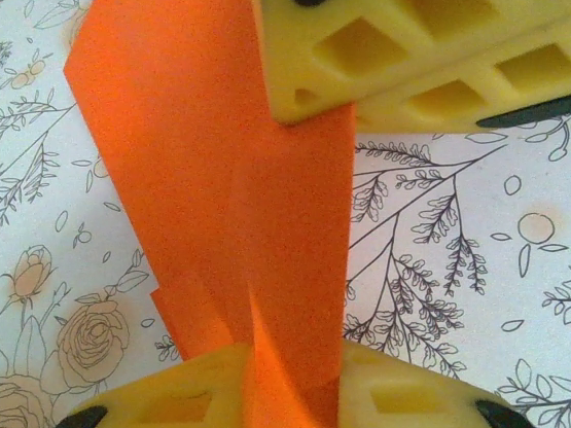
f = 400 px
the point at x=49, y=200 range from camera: 156 millimeters
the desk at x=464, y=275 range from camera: 110 millimeters
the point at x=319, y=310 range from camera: 79 millimeters
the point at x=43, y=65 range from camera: 187 millimeters
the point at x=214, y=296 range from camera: 118 millimeters
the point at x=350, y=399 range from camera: 69 millimeters
